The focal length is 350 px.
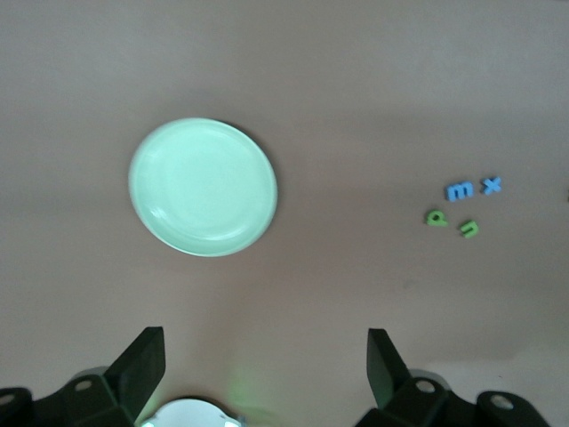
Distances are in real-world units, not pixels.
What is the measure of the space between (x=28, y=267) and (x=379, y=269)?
0.561 metres

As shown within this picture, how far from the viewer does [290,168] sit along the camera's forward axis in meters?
0.503

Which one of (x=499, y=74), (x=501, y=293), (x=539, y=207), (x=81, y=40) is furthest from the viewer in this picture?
(x=501, y=293)

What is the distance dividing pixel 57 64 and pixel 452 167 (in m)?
0.563

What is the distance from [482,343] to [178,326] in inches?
22.03

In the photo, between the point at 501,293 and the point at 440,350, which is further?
the point at 440,350

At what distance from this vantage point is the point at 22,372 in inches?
24.04

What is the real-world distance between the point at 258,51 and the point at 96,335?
0.533 m

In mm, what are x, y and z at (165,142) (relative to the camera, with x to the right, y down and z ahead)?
(-167, -102, 473)

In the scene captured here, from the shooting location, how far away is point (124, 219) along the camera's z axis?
518mm

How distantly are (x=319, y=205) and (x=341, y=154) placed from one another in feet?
0.272

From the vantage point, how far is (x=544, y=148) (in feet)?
1.681

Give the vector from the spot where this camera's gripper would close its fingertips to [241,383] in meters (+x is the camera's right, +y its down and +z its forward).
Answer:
(-0.076, 0.251, 0.482)

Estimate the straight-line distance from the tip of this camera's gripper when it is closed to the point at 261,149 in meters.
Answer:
0.364

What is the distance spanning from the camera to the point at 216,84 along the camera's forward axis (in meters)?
0.457

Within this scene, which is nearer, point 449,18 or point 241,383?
point 449,18

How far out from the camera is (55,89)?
44.8cm

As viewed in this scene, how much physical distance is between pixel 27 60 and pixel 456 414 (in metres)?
0.568

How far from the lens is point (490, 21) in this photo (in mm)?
447

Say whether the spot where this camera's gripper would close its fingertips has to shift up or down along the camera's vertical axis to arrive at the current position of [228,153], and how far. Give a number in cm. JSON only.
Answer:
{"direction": "up", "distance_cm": 15.2}

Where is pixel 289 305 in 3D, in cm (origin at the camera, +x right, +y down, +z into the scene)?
(0.4, 15.1, 58.9)

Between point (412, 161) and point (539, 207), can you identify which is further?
point (539, 207)

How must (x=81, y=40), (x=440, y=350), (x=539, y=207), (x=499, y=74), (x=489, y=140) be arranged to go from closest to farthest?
1. (x=81, y=40)
2. (x=499, y=74)
3. (x=489, y=140)
4. (x=539, y=207)
5. (x=440, y=350)

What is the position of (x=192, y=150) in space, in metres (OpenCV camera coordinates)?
(-0.133, -0.093, 0.483)

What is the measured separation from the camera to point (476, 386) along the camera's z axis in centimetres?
68.2

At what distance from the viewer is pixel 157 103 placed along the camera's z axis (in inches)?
18.19

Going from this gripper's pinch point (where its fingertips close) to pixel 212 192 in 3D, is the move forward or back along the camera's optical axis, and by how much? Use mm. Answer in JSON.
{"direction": "forward", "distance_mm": 342}
